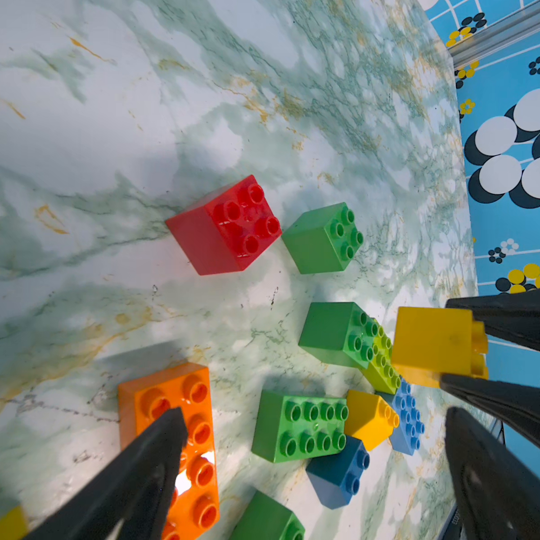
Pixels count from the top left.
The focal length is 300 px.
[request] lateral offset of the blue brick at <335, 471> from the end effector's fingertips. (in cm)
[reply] right 1.7 centimetres
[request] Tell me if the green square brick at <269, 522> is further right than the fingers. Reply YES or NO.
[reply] NO
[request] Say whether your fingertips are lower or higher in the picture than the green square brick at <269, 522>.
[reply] higher
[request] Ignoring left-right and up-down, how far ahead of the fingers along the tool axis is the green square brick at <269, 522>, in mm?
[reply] 19 millimetres
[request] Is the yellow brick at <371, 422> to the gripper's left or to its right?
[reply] right
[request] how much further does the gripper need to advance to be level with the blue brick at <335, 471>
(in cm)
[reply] 5.3 centimetres
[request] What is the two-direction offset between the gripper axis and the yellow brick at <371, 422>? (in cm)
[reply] right 4.7 centimetres; down 11.8 centimetres
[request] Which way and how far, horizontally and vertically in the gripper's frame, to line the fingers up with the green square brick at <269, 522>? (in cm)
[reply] left 2.1 centimetres; down 10.0 centimetres
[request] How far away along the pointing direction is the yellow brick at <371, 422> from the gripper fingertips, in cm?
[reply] 8.5 centimetres
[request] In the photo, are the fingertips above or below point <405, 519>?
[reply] above
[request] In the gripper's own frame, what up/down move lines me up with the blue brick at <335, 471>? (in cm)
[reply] down 11.8 centimetres
